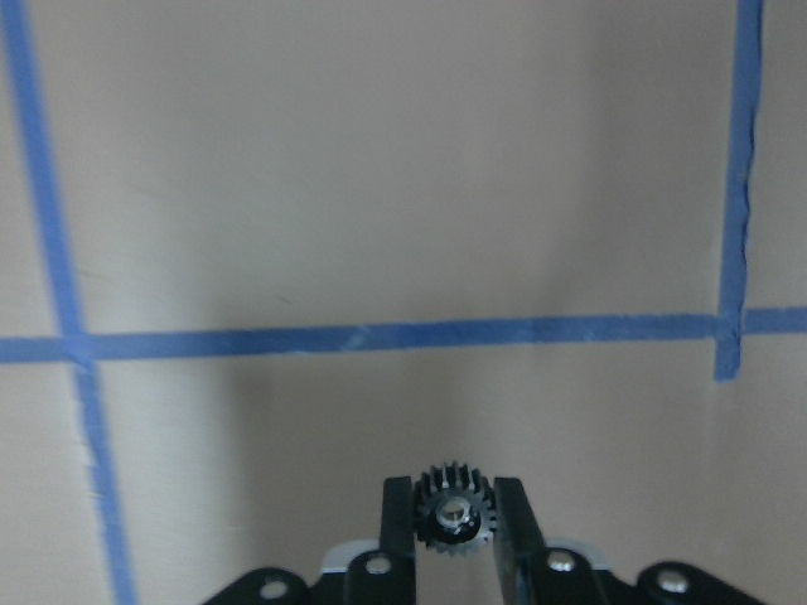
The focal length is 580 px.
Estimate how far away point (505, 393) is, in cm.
24.5
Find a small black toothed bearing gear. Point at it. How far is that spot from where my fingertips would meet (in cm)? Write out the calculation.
Where the fingertips would meet: at (452, 514), depth ≈ 16.0 cm
Small black toothed bearing gear: at (455, 507), depth ≈ 15.2 cm
Forward = object depth − fingertip depth = 15.2 − 16.0 = -0.8 cm
Right of the fingertips ≈ 0.0 cm
Down from the fingertips ≈ -0.5 cm
Straight-line distance = √(forward² + right² + down²) = √((-0.8)² + 0.0² + (-0.5)²) = 0.9 cm
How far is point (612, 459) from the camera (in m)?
0.251
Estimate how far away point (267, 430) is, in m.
0.249
